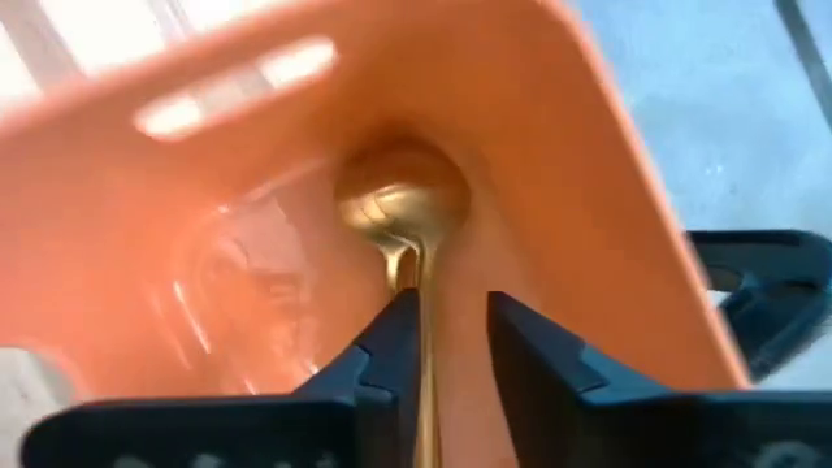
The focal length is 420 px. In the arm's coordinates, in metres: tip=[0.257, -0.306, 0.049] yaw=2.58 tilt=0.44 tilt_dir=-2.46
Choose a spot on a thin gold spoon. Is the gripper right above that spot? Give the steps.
Thin gold spoon: at (401, 195)
Going straight down, the gripper lands at: (432, 291)
Error right in the picture ~ -0.014 m
Error up in the picture ~ 0.031 m
Picture right, in the arm's axes = (cos(yaw), sin(yaw)) = (cos(2.58), sin(2.58)) = (-0.846, 0.533)
Picture up, in the arm's axes = (-sin(yaw), cos(yaw)) = (-0.533, -0.846)
Move = error right * picture right + error up * picture up = -0.014 * (-0.846, 0.533) + 0.031 * (-0.533, -0.846) = (-0.005, -0.034) m
New position = tip + move = (0.257, -0.306) + (-0.005, -0.034) = (0.252, -0.340) m
Distance to move = sqrt((-0.005)**2 + (-0.034)**2) = 0.034 m
Lined up (within 0.02 m)? 0.034 >= 0.02, so no
